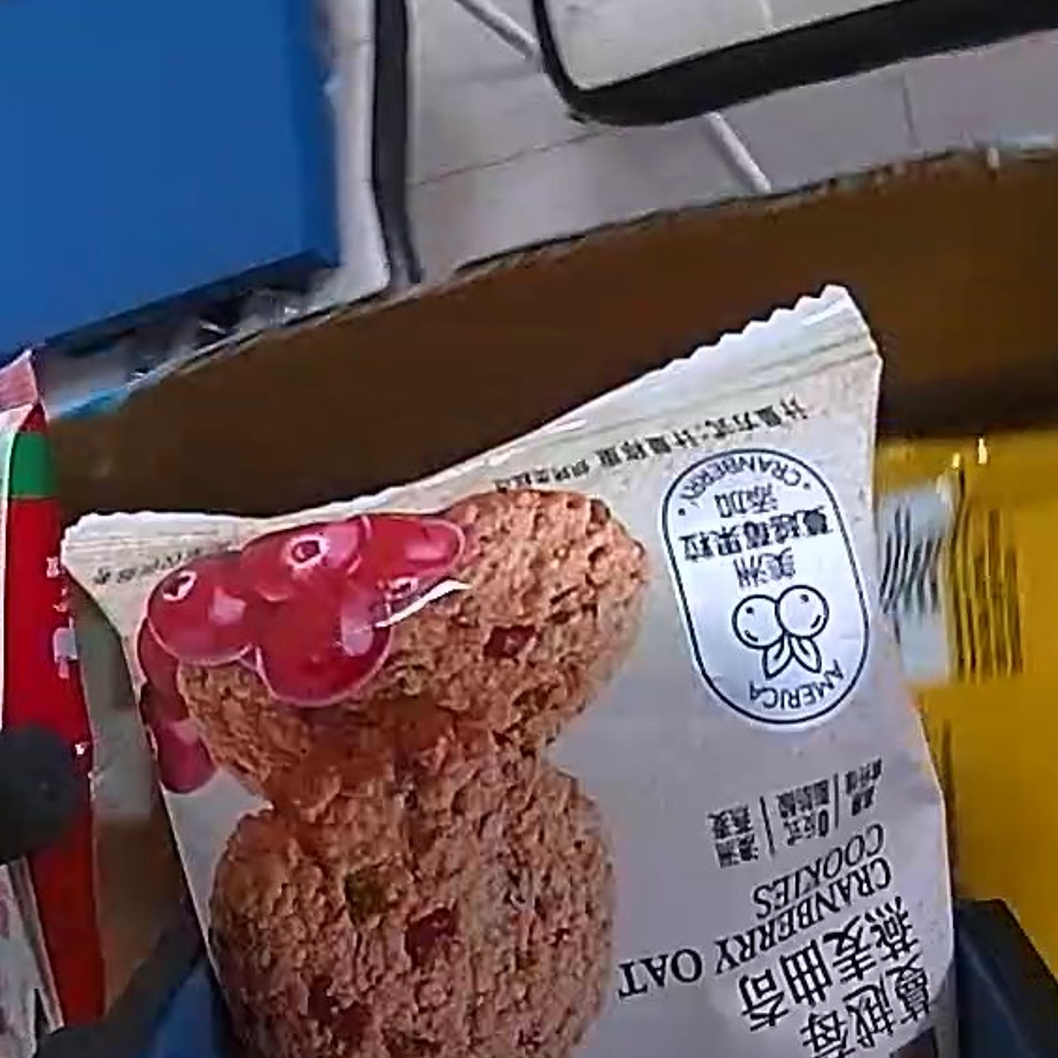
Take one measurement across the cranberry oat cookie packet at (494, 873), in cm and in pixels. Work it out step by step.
True size ≈ 6.7 cm
Endpoints: (211, 952), (923, 754)
Size in the image = √((923 − 211)² + (952 − 754)²) = 739 px
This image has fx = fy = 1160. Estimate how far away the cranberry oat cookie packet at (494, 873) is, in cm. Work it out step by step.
Distance = focal length × true size / size in the image = 1160 × 6.7 / 739 = 10.5 cm
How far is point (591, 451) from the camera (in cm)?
10.3
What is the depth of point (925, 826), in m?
0.102
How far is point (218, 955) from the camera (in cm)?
10.0
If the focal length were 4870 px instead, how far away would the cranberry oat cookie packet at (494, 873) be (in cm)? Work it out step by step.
Distance = focal length × true size / size in the image = 4870 × 6.7 / 739 = 44.2 cm
